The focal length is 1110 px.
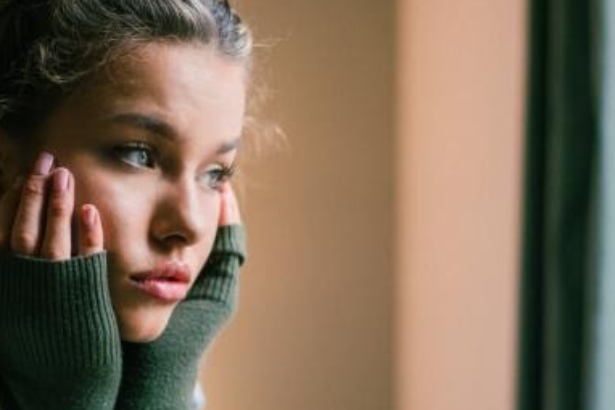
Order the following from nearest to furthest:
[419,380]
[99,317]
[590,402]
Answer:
[99,317], [590,402], [419,380]

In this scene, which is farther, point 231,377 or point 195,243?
point 231,377

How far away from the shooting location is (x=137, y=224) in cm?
78

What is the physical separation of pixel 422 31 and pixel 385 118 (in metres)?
0.18

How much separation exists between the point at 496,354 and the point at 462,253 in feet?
0.68

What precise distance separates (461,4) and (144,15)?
3.51 feet

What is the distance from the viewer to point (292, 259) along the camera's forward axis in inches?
79.7

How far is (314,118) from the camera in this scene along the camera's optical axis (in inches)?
80.7

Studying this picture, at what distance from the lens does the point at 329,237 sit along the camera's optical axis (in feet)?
6.70

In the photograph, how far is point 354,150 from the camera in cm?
206

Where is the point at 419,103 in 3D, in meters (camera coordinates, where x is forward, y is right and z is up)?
(1.99, 0.19, 0.18)

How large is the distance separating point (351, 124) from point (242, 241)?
1.12m

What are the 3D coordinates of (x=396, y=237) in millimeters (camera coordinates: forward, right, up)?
(2064, 163, -61)

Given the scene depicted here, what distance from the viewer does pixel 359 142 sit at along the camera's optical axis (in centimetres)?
206

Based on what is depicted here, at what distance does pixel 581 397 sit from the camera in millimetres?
1170

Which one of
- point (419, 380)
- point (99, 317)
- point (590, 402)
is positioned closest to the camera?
point (99, 317)

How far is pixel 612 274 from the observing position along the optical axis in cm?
116

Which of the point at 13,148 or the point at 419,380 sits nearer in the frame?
the point at 13,148

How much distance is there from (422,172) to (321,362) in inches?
15.3

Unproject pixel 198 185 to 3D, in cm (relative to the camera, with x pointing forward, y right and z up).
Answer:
(81, -8, 1)

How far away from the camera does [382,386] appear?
2042mm

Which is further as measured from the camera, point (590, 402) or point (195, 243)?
point (590, 402)

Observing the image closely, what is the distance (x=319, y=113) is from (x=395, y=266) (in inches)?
12.3
